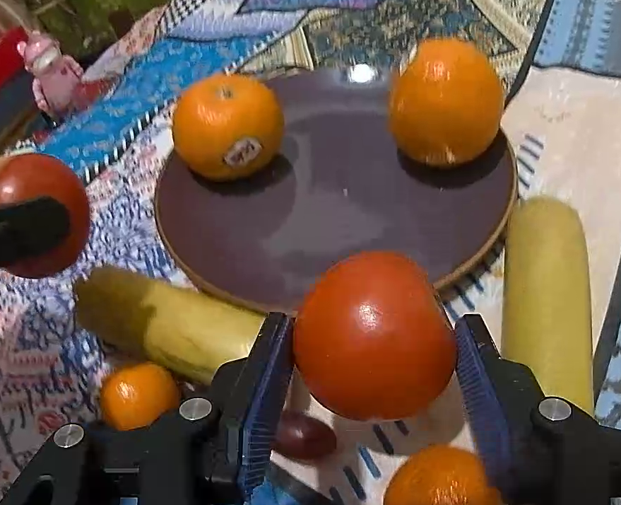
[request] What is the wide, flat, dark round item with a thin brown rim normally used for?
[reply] It is normally used for serving or holding food.
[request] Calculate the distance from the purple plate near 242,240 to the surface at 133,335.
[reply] Approximately 0.074 m
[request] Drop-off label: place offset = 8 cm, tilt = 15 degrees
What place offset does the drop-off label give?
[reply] 8 cm
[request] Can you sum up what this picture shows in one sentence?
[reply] A black two-fingered gripper holds a tomato above a patterned cloth, with two oranges on a dark plate and other produce lying around it.
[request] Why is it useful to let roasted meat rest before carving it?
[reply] Resting helps the meat hold on to its juices when it is cut.
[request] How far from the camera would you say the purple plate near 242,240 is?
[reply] Approximately 0.219 m
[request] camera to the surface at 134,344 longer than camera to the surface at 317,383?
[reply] Yes
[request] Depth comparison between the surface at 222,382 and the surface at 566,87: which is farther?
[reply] The surface at 566,87
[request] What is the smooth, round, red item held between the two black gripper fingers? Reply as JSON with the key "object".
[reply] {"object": "tomato"}
